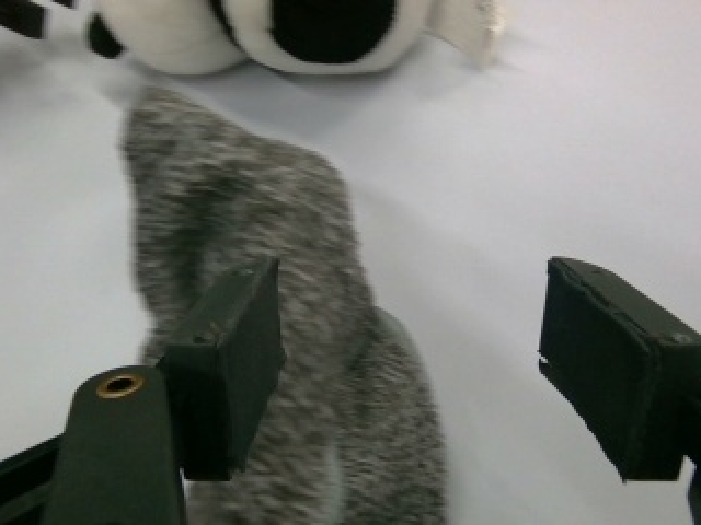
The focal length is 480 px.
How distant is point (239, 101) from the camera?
0.324 metres

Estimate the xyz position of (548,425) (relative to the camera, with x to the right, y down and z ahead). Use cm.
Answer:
(7.0, 5.8, 16.4)

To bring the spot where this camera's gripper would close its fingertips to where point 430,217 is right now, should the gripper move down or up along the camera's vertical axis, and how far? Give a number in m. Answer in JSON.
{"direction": "up", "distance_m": 0.028}

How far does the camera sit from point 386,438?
0.545ft

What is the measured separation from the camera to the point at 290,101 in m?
0.313

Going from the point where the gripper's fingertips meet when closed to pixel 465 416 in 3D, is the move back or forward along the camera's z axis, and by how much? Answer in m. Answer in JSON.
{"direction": "forward", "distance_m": 0.060}

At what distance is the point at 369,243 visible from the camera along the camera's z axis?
22.9 centimetres

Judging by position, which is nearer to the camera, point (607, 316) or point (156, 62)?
point (607, 316)

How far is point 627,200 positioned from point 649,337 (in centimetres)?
17.0

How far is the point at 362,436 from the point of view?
166 mm

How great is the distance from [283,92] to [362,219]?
0.132 metres

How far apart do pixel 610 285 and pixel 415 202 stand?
0.159m

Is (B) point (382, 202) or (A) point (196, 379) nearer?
(A) point (196, 379)

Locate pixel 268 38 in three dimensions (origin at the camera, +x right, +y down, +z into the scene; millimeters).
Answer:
(-44, -121, 258)

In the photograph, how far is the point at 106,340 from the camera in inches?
9.11

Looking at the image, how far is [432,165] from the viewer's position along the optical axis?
0.251 metres

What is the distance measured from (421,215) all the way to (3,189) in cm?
28.3

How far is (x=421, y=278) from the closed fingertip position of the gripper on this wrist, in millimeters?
100

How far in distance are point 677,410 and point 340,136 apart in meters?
0.240

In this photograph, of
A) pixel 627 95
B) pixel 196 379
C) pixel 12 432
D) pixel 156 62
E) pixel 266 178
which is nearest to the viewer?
pixel 196 379

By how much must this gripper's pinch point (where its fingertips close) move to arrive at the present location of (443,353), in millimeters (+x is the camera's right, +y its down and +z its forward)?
(23, 30, 77)

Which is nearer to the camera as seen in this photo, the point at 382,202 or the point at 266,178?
the point at 266,178

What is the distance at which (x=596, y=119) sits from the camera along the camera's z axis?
24.3 cm

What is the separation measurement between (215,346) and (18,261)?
0.889ft

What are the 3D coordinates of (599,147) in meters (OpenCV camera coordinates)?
(0.125, -0.058, 0.232)

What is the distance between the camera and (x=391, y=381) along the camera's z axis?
0.580ft

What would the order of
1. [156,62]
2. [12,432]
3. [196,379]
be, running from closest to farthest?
[196,379], [12,432], [156,62]
